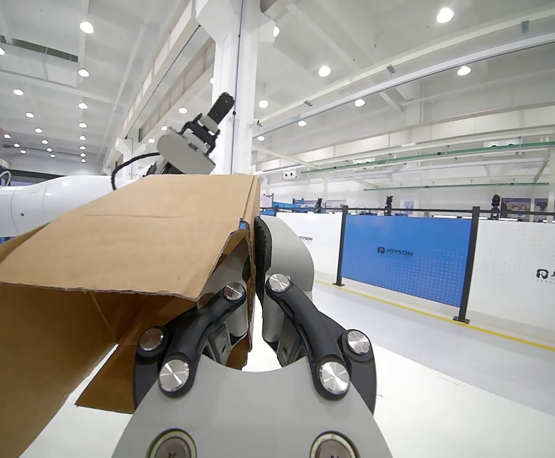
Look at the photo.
Order the surface at column 234, row 80 and the carton @ column 122, row 239 by distance to the camera: which is closest?
Answer: The carton @ column 122, row 239, I think.
Estimate depth: the surface at column 313, row 238.
Answer: It's roughly 12.0 feet from the lens.
Work out which of the surface at column 379, row 41 and the surface at column 178, row 89 is closer to the camera.
Answer: Going with the surface at column 379, row 41.
Where along the depth axis is the surface at column 344, row 22, counting from the camera?
Answer: 9.4 feet or so.
If you measured straight from the surface at column 313, row 238 to the carton @ column 122, row 239 with a ruler, what would you get?
Answer: Straight line: 11.9 feet.
Which of the surface at column 467, row 195 and the surface at column 235, row 261 is the camera farther from?
Answer: The surface at column 467, row 195 is further.
